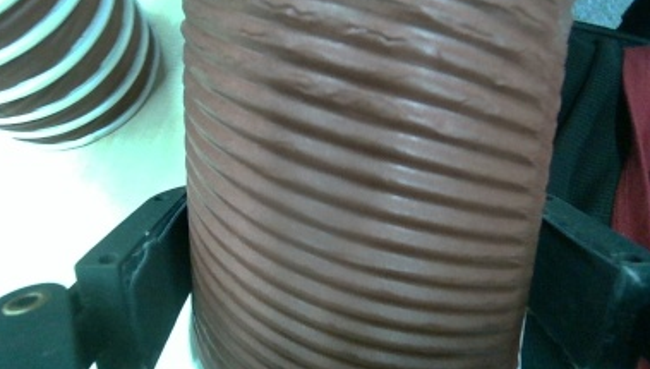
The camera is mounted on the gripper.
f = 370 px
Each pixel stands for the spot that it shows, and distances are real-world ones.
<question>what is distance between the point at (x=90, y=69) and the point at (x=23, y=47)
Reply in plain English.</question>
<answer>Estimated: 26 millimetres.</answer>
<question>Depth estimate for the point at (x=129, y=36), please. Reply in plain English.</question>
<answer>Roughly 148 millimetres from the viewpoint.</answer>
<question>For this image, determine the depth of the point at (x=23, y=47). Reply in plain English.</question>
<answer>Approximately 111 millimetres.</answer>
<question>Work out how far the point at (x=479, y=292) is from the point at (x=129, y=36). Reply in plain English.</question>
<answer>About 157 millimetres apart.</answer>
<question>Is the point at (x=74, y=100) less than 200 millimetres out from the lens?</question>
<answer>yep</answer>
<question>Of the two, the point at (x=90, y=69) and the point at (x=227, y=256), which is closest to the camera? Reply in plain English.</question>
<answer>The closer one is the point at (x=227, y=256).</answer>
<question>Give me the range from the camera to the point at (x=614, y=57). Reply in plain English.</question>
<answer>Maybe 251 millimetres.</answer>
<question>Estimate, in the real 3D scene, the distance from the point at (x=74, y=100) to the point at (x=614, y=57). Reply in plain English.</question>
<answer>Looks like 314 millimetres.</answer>
